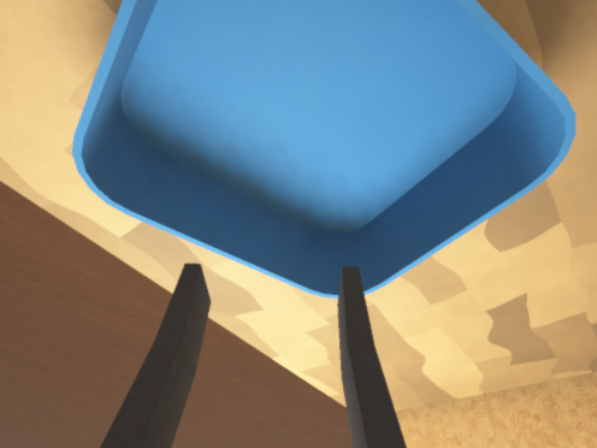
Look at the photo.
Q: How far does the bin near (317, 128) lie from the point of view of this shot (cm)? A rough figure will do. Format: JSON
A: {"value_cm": 23}
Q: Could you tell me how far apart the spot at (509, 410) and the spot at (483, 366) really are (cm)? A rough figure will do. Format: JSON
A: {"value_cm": 11}
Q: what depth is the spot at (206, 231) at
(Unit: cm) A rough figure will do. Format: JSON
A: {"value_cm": 23}
